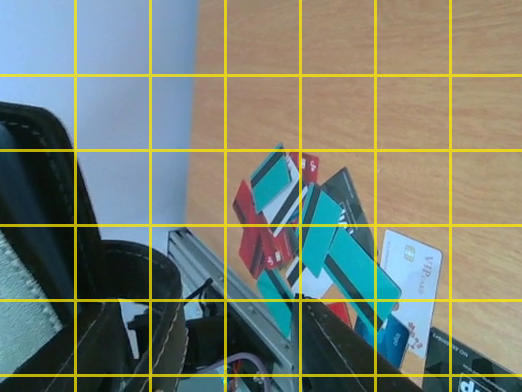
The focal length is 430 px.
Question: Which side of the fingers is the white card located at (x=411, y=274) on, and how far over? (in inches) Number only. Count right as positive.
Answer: +6.2

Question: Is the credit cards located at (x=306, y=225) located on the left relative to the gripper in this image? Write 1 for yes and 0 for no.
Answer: 0

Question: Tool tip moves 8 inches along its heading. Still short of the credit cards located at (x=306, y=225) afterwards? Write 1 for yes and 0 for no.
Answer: 1

